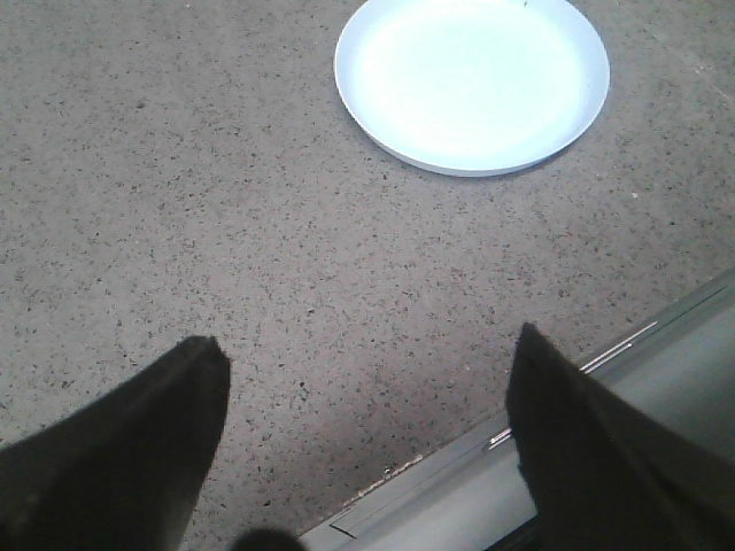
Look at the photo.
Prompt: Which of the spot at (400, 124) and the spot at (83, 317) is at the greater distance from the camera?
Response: The spot at (400, 124).

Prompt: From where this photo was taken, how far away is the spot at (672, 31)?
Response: 41.6 centimetres.

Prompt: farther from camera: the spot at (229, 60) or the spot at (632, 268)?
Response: The spot at (229, 60).

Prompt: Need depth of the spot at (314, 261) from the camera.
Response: 33.6 centimetres.

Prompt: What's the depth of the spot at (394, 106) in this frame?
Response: 38.5 centimetres.

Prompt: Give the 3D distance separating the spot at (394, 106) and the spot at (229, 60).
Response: 13.1 centimetres.

